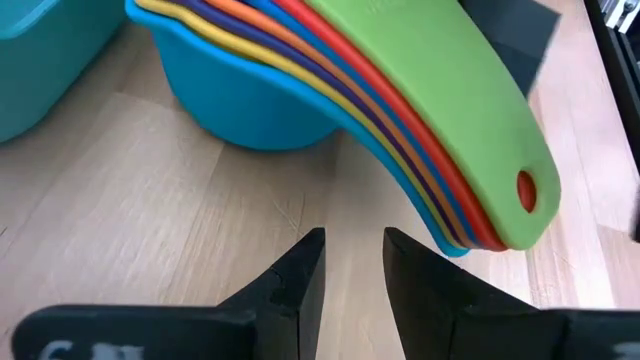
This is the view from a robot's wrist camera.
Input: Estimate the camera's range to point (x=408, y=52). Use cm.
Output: 7.0 centimetres
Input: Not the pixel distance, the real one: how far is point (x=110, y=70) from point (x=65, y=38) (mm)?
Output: 32 millimetres
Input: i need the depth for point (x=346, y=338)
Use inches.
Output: 4.4 inches
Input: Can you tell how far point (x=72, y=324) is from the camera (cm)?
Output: 3.6 centimetres
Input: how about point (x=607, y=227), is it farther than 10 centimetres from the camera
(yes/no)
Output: Yes
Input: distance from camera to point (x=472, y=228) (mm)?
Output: 80 millimetres
